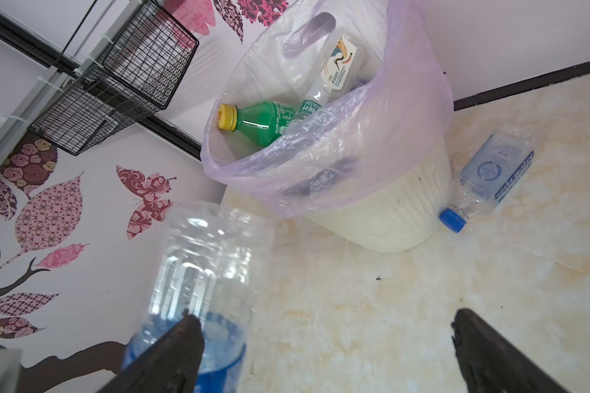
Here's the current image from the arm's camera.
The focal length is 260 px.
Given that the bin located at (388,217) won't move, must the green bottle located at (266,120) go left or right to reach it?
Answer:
right
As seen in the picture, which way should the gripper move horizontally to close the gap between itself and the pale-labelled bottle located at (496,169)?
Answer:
right
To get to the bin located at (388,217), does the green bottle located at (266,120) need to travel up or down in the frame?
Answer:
down
